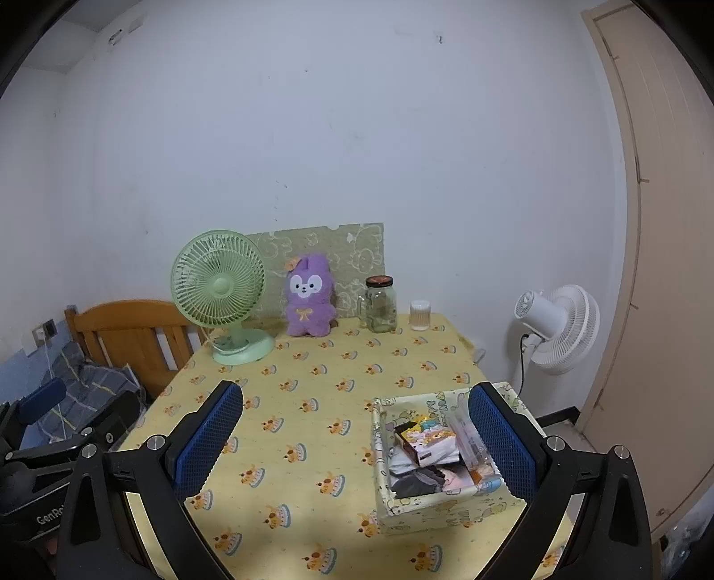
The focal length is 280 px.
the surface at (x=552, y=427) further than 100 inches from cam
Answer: No
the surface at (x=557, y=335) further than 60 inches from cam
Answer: No
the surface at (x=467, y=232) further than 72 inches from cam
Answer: No
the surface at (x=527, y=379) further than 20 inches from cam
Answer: Yes
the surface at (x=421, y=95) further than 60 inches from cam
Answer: No
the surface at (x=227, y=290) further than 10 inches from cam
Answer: Yes
